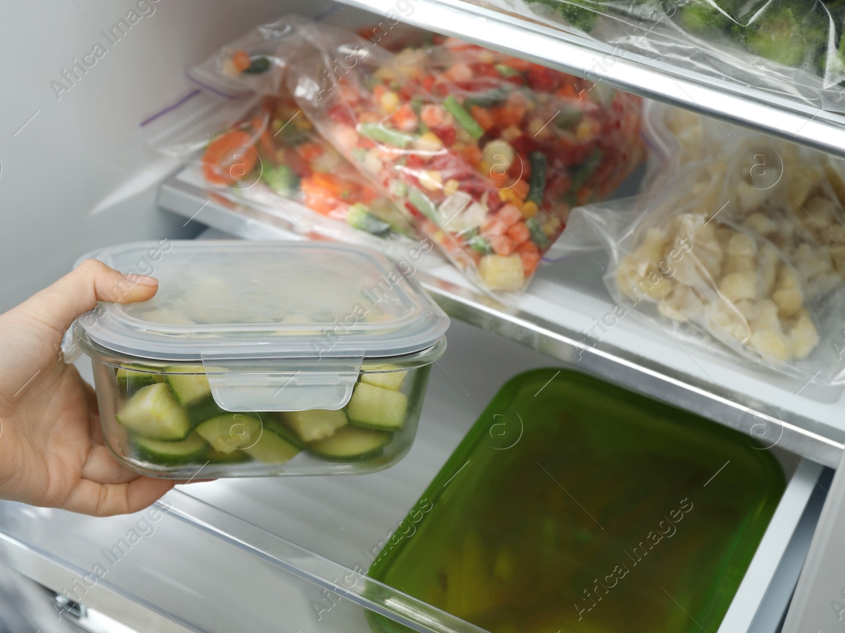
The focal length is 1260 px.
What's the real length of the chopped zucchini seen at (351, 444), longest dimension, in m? 0.039 m
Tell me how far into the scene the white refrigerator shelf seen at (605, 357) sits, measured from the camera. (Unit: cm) 64.6 cm
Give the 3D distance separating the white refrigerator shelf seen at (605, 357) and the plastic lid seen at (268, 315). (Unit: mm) 181 mm
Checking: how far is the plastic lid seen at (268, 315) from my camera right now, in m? 0.585 m
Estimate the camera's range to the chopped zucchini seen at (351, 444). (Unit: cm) 59.1 cm
